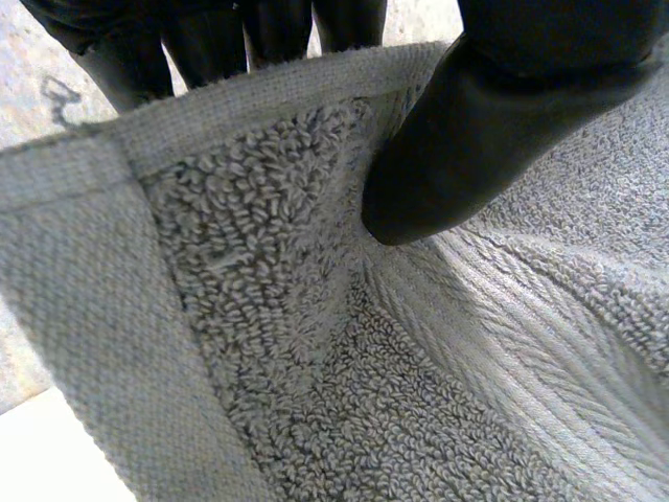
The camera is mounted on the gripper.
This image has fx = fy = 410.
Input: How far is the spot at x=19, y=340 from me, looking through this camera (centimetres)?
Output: 44.2
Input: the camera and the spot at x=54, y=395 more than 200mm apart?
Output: yes
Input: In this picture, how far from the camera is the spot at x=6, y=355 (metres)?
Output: 0.438
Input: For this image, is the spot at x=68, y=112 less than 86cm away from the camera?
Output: yes
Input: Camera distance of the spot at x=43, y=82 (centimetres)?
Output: 42.4
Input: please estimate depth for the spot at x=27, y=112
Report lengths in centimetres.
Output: 42.1
